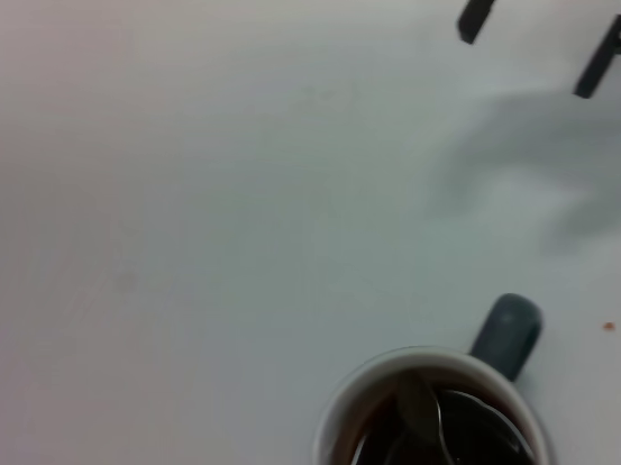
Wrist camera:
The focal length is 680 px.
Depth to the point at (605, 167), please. It's about 337 millimeters away.
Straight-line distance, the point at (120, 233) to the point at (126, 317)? ~51 millimeters
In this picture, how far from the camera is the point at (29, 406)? Around 368 millimeters.
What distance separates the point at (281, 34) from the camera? 419 millimeters.
